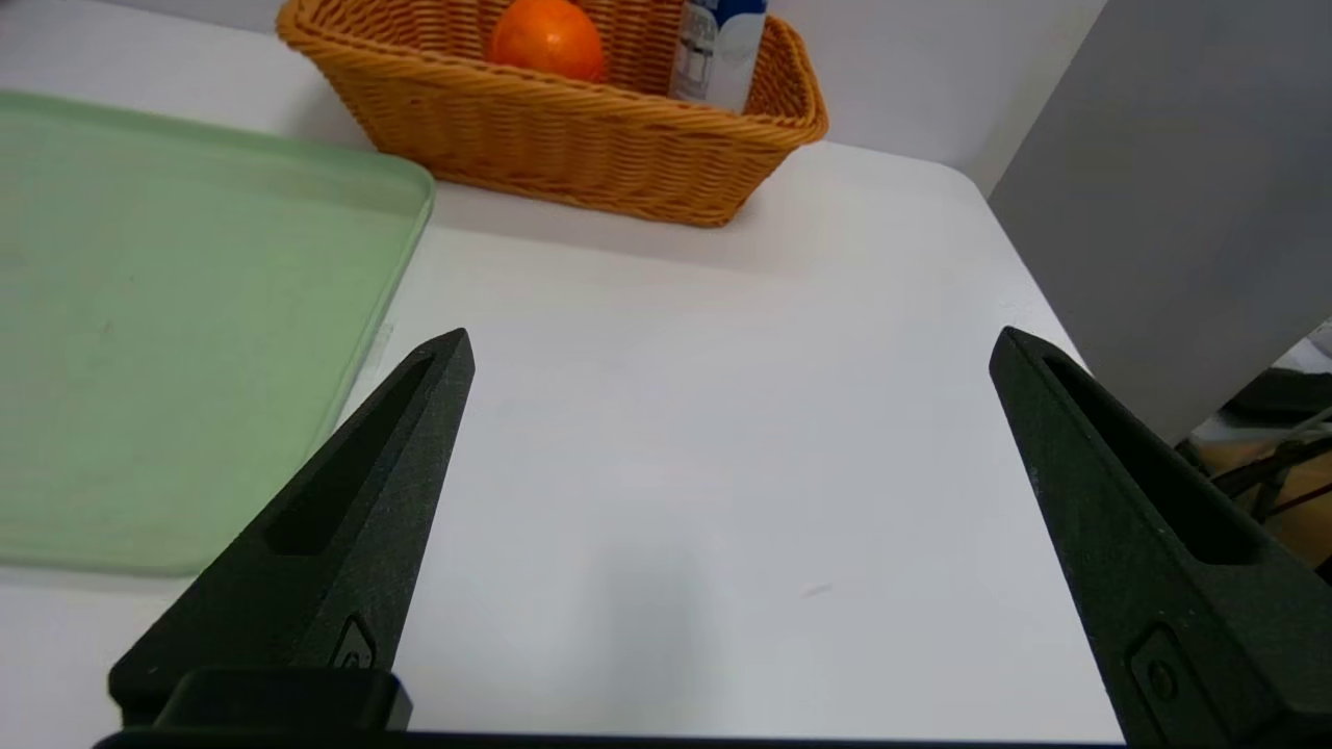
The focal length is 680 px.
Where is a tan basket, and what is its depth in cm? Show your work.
Position in the image: (604, 147)
Edge pixels: (317, 66), (825, 129)
Span in pixels = √((825 − 317)² + (129 − 66)²) = 512 px
Physical span ≈ 26.2 cm
Depth = focal length × physical span ÷ span in pixels = 680 × 26.2 ÷ 512 = 34.8 cm
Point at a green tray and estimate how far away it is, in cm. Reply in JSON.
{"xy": [205, 242], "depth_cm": 33.2}
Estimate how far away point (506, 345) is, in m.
0.33
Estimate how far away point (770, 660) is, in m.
0.24
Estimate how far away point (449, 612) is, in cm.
23.4
